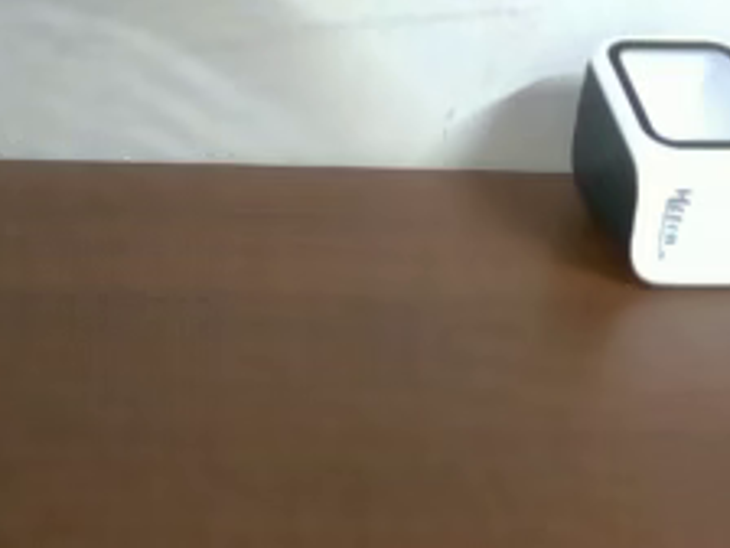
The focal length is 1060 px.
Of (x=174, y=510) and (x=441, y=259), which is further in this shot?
(x=441, y=259)

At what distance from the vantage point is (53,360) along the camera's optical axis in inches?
16.74

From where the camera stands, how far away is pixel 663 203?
0.512m

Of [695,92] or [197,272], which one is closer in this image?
[197,272]

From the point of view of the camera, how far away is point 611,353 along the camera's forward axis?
18.58 inches

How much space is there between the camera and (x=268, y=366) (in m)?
0.437

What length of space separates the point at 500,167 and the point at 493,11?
0.094 m

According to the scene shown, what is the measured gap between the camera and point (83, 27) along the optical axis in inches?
22.73

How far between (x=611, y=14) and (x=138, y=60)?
0.868ft

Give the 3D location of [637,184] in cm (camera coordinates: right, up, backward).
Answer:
(12.5, 4.1, -51.1)

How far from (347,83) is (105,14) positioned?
0.141 meters

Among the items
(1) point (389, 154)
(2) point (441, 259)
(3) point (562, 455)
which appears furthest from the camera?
(1) point (389, 154)

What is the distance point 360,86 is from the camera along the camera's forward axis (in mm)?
614

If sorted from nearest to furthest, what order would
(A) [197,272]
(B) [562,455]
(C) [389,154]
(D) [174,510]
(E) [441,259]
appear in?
(D) [174,510] < (B) [562,455] < (A) [197,272] < (E) [441,259] < (C) [389,154]

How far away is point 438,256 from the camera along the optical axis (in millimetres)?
538

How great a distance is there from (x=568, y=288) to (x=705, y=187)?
0.077 m

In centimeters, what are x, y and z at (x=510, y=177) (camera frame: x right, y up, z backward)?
(8.2, 5.6, -63.3)

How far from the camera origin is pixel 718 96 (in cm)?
55.3

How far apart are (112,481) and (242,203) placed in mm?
236

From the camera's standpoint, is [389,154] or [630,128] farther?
[389,154]

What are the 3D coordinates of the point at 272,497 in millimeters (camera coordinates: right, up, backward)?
(-33, -78, -367)

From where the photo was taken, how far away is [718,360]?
0.478 m

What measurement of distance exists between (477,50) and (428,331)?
20.7 cm
